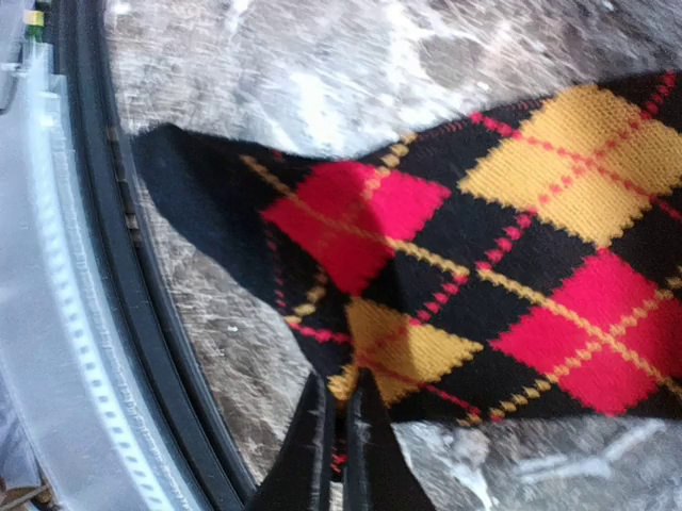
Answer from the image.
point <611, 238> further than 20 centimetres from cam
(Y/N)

N.

